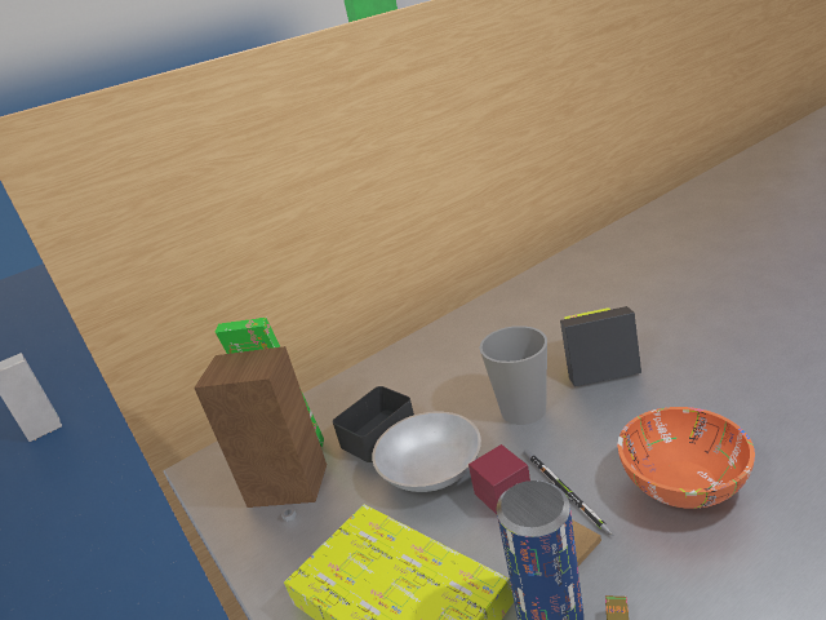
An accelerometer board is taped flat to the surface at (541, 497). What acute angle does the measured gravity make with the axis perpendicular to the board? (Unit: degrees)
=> around 0 degrees
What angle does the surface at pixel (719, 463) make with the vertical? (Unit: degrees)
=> around 45 degrees
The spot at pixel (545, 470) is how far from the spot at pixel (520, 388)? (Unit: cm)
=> around 9.5 cm
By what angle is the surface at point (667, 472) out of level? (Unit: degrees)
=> around 1 degree
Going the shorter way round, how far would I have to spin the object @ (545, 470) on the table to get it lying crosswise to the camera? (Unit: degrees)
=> around 65 degrees
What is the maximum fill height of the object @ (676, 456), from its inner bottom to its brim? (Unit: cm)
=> around 4.5 cm
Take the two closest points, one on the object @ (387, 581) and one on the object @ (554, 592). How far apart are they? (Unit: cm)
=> around 0.9 cm
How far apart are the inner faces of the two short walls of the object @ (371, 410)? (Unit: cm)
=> around 8.1 cm
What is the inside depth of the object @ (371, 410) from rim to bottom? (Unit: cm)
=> around 3.7 cm
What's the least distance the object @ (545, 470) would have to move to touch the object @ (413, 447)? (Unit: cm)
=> around 5.0 cm
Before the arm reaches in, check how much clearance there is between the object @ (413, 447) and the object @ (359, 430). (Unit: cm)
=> around 0.8 cm
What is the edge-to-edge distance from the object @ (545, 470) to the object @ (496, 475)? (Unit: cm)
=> around 2.5 cm
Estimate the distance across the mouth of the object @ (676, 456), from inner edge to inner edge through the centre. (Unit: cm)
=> around 11.0 cm
